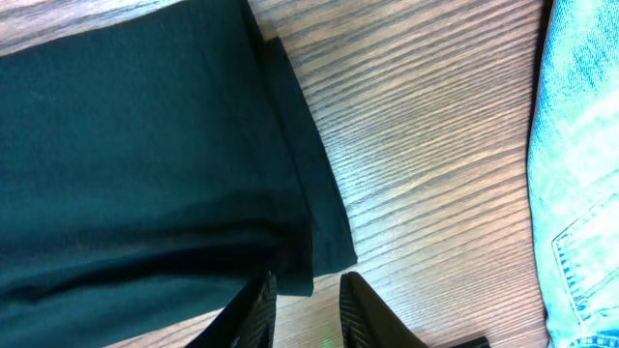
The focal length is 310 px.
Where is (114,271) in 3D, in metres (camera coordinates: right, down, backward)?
(-0.119, 0.061, -0.192)

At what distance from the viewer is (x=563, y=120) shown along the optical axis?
0.555 ft

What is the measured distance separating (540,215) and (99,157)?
0.272m

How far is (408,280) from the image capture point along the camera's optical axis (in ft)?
0.772

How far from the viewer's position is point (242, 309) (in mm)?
67

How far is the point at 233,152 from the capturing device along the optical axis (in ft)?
0.529

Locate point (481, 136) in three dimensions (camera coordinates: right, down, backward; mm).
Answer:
(101, -21, -180)

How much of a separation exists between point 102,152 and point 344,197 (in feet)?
0.434

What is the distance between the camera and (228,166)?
0.165 metres

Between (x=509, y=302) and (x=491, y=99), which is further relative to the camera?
(x=509, y=302)

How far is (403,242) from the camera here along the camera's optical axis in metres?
0.215

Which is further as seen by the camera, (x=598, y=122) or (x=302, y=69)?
(x=598, y=122)

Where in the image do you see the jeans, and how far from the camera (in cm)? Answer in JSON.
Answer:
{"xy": [580, 193], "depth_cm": 20.2}

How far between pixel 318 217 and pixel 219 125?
79 mm

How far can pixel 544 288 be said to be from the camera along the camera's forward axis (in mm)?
259

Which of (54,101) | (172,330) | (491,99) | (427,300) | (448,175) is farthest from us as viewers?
(427,300)

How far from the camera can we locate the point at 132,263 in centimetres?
19.0

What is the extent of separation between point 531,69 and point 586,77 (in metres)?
0.024
